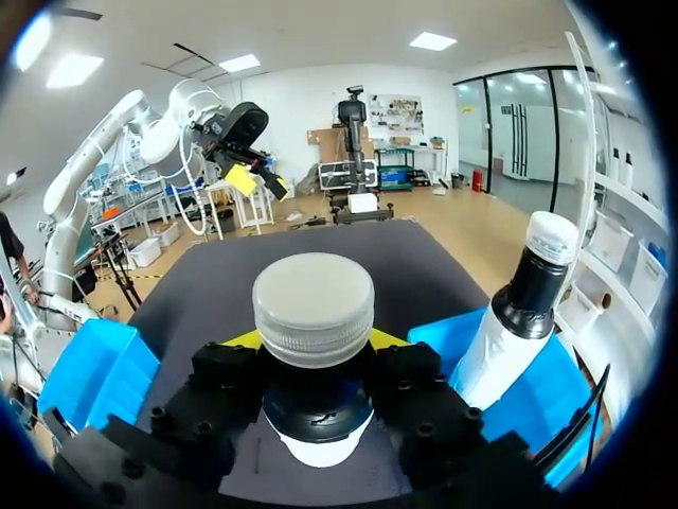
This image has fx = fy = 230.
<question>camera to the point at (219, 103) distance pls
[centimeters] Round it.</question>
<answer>32cm</answer>
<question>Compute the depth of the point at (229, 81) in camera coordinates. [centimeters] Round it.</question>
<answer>304cm</answer>
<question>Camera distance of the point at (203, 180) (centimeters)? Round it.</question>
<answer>360cm</answer>
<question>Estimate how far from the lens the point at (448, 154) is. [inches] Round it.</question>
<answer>158in</answer>
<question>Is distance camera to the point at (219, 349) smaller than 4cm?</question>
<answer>no</answer>
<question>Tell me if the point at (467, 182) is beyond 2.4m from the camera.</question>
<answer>yes</answer>
